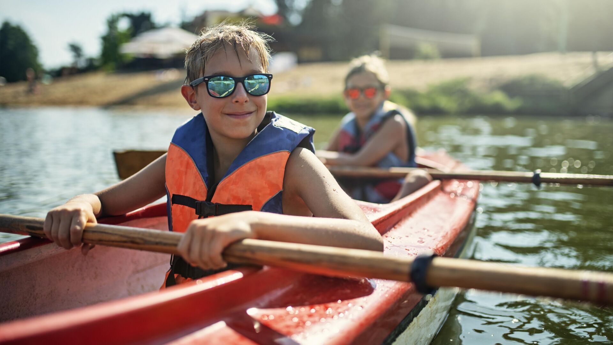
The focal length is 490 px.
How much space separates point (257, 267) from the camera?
4.77 feet

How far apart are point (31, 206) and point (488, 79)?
17.4 meters

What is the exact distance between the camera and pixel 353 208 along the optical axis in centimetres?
166

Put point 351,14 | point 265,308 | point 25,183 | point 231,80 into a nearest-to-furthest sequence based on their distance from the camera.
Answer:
point 265,308
point 231,80
point 25,183
point 351,14

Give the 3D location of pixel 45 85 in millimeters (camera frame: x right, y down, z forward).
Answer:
(-13777, -4598, 26016)

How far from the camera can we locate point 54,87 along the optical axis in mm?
25016

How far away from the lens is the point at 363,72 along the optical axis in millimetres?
4105

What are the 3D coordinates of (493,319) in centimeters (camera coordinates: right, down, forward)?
(103, 81, 272)

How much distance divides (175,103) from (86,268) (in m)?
18.7

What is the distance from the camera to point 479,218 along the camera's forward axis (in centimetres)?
479

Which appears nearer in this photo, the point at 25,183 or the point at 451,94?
the point at 25,183

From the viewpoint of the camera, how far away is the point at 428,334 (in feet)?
7.37

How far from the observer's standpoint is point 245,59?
1844mm

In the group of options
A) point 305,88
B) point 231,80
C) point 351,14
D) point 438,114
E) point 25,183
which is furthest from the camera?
point 351,14

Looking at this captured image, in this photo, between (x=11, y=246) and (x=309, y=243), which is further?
(x=11, y=246)

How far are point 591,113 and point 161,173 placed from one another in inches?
667

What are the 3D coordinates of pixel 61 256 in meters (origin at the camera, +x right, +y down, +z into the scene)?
(-1.11, 0.38, 2.24)

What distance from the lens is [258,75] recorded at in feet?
6.07

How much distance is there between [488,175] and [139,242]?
296 centimetres

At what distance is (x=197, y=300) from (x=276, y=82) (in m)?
22.6

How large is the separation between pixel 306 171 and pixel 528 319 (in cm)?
173

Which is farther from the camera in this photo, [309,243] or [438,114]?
[438,114]

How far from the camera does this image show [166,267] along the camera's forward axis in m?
2.86
